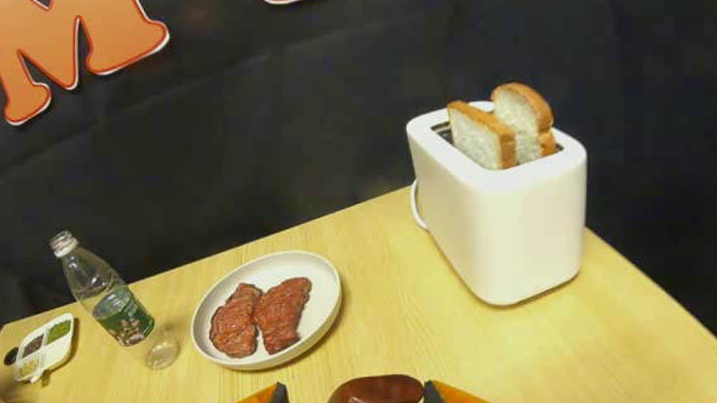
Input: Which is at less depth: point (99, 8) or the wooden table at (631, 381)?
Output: wooden table at (631, 381)
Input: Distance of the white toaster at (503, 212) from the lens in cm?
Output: 30.5
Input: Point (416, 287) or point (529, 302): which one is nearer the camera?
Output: point (529, 302)
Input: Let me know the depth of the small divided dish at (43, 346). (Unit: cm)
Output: 49.9
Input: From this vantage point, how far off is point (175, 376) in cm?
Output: 40.1
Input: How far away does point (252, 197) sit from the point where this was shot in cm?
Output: 69.0
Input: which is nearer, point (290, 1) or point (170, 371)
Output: point (170, 371)
